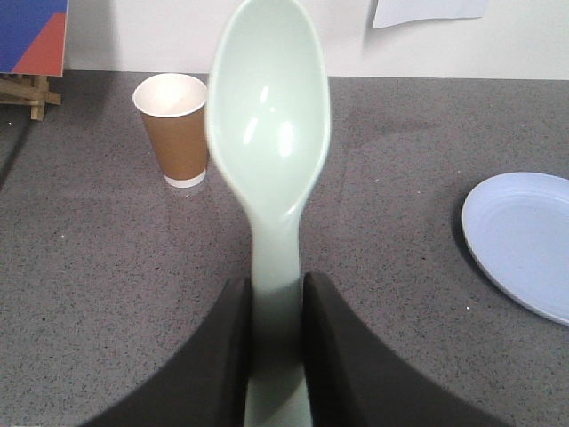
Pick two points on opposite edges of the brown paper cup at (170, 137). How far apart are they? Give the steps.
Physical size ≈ 14.4 cm
Edges: (169, 73), (171, 184)
Size in pixels = √((171 − 169)² + (184 − 73)²) = 111 px
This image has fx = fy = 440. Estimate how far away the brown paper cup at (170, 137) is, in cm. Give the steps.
Depth = focal length × physical size / size in pixels = 440 × 14.4 / 111 = 57.1 cm
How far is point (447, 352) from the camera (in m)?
0.45
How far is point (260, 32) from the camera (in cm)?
14.9
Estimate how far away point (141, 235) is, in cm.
54.0
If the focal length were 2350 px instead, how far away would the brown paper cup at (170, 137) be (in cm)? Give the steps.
Depth = focal length × physical size / size in pixels = 2350 × 14.4 / 111 = 304.9 cm
